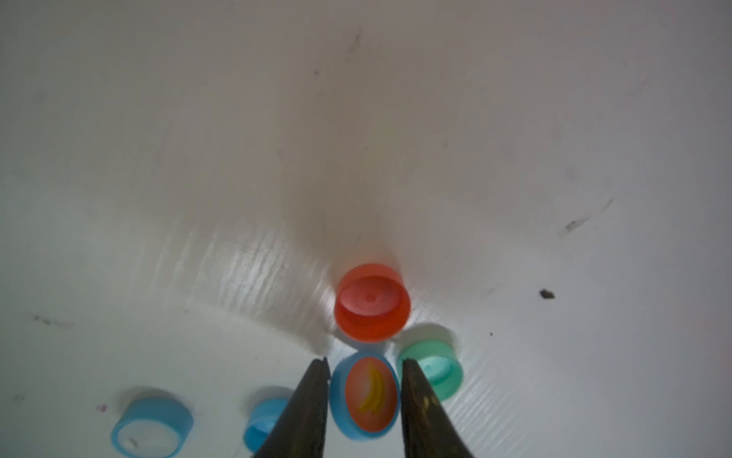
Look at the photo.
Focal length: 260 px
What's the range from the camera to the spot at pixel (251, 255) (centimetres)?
Maybe 8.4 centimetres.
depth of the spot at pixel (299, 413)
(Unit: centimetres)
The camera is 6.8 centimetres from the spot at pixel (299, 413).
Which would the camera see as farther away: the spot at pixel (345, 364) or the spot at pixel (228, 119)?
Probably the spot at pixel (345, 364).
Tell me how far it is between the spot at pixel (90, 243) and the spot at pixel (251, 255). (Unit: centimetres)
Best guess: 4.7 centimetres.
